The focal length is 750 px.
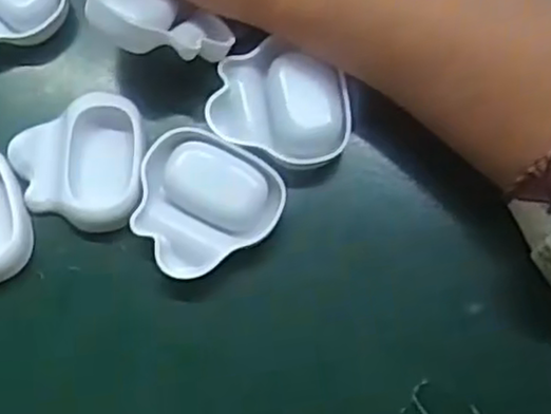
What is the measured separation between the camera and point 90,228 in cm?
32.6

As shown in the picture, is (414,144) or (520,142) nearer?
(520,142)

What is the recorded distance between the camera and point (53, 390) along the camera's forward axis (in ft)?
1.053

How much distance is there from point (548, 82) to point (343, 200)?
94mm

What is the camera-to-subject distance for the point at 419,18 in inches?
11.89

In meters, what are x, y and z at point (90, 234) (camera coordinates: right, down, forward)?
(-0.084, 0.013, 0.332)

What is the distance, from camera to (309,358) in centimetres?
31.9

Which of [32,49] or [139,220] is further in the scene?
[32,49]

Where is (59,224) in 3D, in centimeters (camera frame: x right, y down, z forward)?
(-9.8, 0.8, 33.3)

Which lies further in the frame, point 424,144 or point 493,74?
point 424,144

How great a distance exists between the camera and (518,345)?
1.061ft

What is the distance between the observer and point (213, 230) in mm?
323

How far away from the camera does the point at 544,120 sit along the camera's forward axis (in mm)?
289

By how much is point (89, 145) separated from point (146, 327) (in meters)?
0.087

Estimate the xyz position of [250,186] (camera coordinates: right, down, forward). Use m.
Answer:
(-0.011, -0.009, 0.326)

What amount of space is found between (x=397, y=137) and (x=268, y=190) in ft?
0.229

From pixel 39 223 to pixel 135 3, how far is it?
0.353 ft

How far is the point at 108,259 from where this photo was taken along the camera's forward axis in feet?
1.087

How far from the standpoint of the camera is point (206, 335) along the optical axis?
32.5 centimetres

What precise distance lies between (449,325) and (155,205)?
0.445 ft

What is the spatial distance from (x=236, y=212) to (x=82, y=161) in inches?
2.98
